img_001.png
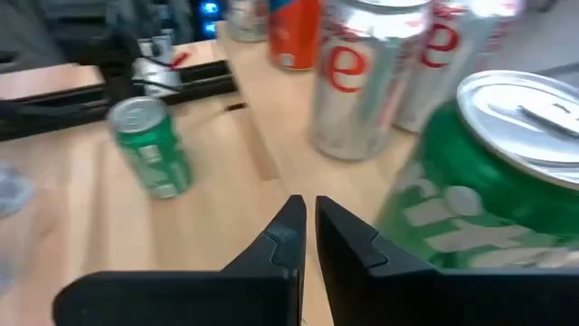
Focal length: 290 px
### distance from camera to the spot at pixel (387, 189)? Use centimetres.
22.3cm

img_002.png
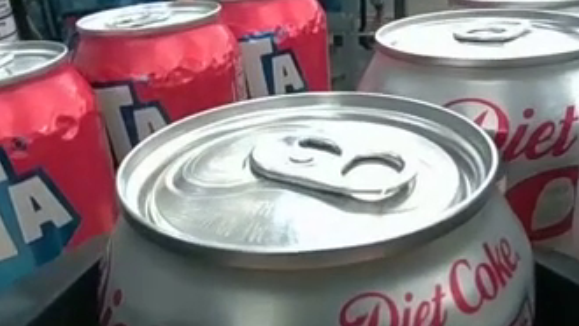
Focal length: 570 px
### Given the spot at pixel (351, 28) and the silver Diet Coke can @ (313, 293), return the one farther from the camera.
the spot at pixel (351, 28)

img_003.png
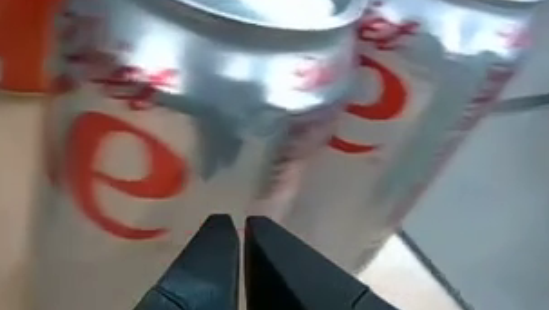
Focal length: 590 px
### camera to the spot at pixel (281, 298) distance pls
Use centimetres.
7.9cm

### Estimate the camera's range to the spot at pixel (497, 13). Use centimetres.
15.3cm

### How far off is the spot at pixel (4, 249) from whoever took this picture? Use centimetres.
18.6cm

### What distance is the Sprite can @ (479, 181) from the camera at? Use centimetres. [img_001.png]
10.6cm

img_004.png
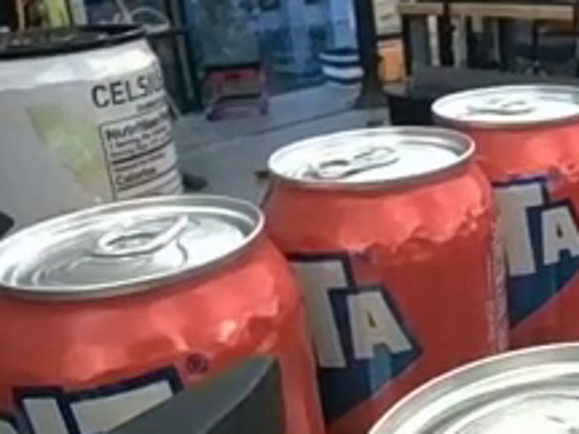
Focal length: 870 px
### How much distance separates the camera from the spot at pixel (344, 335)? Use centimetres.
21.2cm

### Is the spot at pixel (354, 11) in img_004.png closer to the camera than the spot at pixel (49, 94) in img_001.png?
no

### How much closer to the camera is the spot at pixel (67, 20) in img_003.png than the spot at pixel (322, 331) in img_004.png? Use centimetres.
11.1cm

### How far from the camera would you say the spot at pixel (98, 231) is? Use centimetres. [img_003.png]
12.4cm

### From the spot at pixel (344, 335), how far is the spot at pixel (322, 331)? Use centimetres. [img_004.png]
0.5cm

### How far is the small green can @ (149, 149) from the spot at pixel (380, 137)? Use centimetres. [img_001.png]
22.7cm

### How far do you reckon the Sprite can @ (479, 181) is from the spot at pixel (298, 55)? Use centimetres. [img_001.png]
22.9cm

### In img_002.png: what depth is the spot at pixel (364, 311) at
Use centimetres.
6.8cm

